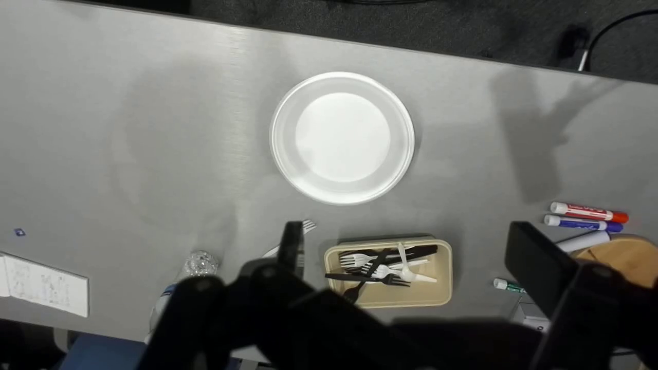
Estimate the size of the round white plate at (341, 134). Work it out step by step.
Physical size ≈ 22.7 cm
Edges: (283, 98), (400, 179)
Apparent size = √((400 − 283)² + (179 − 98)²) = 142 px
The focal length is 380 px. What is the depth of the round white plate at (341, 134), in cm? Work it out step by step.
Distance from the camera = focal length × physical size ÷ apparent size = 380 × 22.7 ÷ 142 = 60.7 cm
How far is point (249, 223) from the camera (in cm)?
71.2
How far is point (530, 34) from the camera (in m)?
1.269
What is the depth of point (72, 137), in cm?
65.9
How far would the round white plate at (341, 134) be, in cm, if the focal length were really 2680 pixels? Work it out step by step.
Distance from the camera = focal length × physical size ÷ apparent size = 2680 × 22.7 ÷ 142 = 428.4 cm
